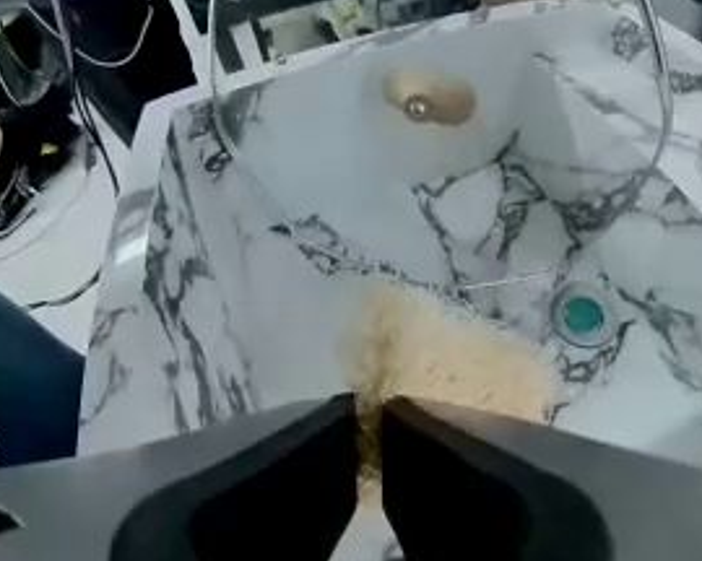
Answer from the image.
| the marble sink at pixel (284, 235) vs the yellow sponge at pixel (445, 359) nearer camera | The yellow sponge |
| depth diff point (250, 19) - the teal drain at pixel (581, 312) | 12.1 inches |
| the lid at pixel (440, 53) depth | 11.3 inches |
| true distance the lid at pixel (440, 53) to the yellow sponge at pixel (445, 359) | 10.8 inches |
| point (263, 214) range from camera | 15.7 inches |
